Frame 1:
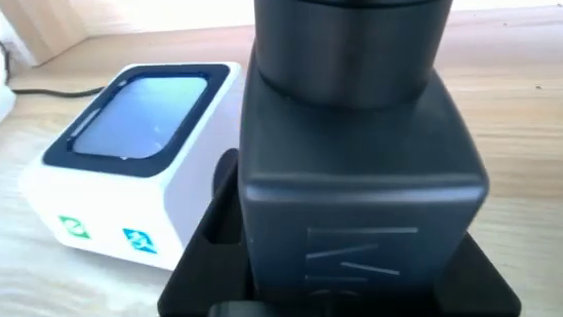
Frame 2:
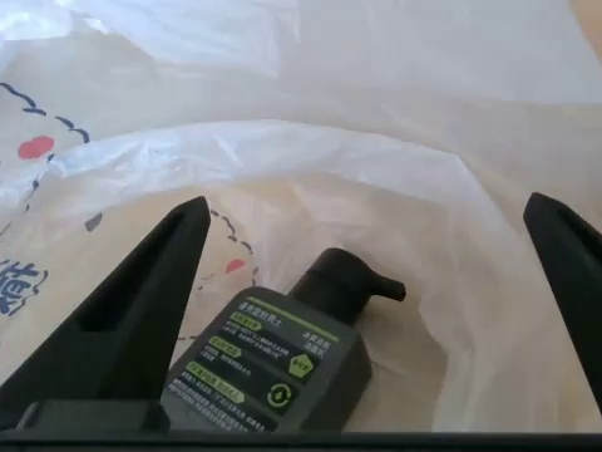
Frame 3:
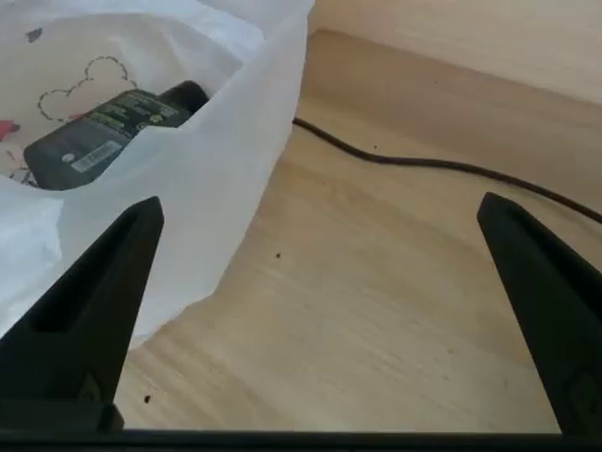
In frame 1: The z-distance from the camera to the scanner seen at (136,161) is 15.8 cm.
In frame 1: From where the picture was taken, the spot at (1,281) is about 18.9 cm away.
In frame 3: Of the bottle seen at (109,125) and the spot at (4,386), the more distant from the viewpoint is the bottle seen at (109,125).
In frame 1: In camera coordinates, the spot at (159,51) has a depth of 44.6 cm.
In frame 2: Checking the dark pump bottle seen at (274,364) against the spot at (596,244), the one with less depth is the spot at (596,244).
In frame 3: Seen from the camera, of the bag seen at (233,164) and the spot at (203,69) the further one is the spot at (203,69).
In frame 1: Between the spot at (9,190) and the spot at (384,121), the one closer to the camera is the spot at (384,121).
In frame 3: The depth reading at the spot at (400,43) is 42.4 cm.
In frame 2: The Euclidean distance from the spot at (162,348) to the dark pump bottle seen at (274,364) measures 7.7 cm.
